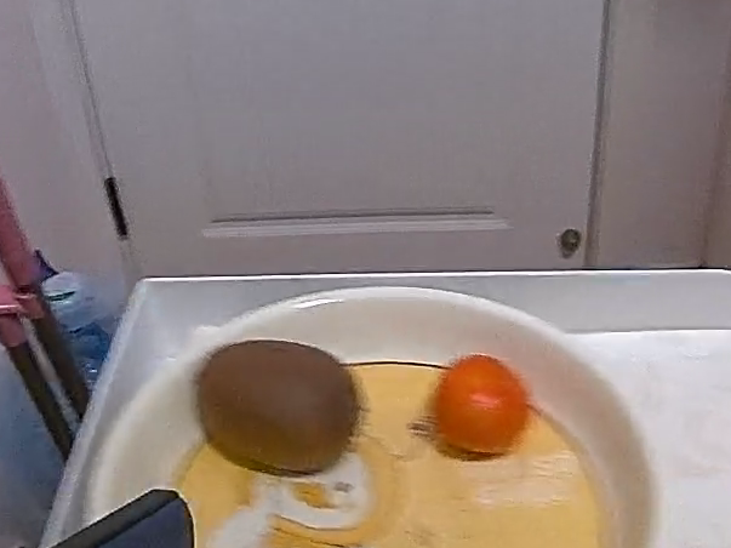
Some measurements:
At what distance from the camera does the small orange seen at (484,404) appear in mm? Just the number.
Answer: 334
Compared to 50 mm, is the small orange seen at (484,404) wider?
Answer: no
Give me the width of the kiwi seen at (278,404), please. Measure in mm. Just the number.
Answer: 63
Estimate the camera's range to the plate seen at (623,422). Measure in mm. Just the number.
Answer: 332
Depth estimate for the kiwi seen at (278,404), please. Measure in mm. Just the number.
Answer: 324
